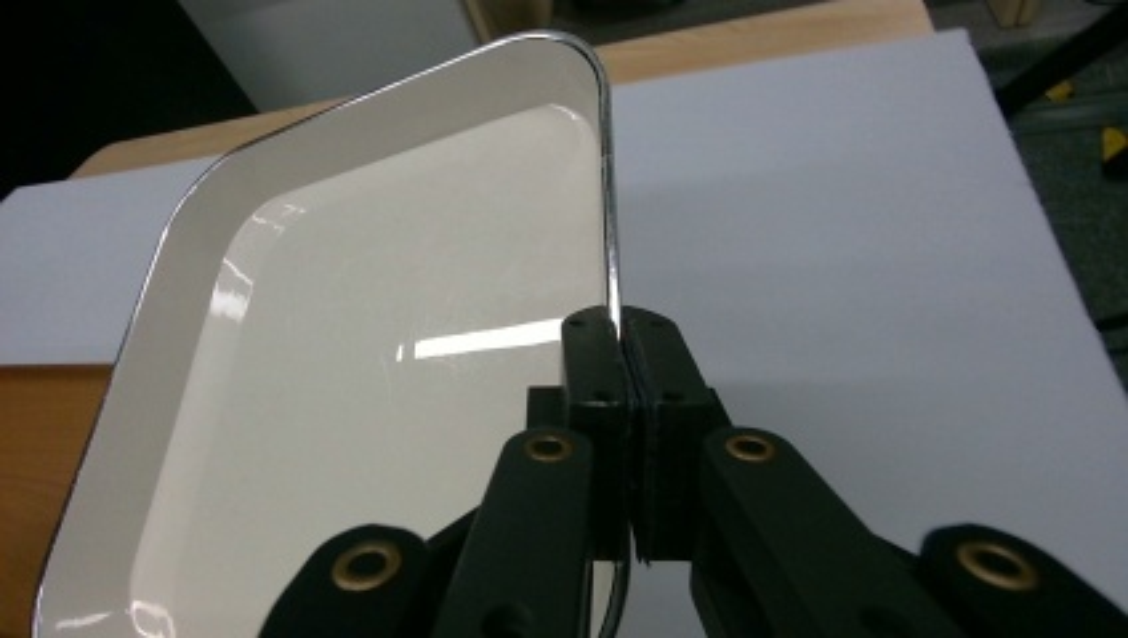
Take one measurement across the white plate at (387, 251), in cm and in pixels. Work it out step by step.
True size ≈ 20.3 cm
Opposite edges: (75, 488), (608, 187)
Apparent size = √((608 - 75)² + (488 - 187)²) = 612 px
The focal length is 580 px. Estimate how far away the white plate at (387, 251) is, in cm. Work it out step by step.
Depth = focal length × true size / apparent size = 580 × 20.3 / 612 = 19.2 cm
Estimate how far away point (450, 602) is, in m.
0.048
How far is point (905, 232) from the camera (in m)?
0.233
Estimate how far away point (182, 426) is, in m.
0.216
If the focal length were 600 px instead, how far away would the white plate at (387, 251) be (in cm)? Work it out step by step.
Depth = focal length × true size / apparent size = 600 × 20.3 / 612 = 19.9 cm
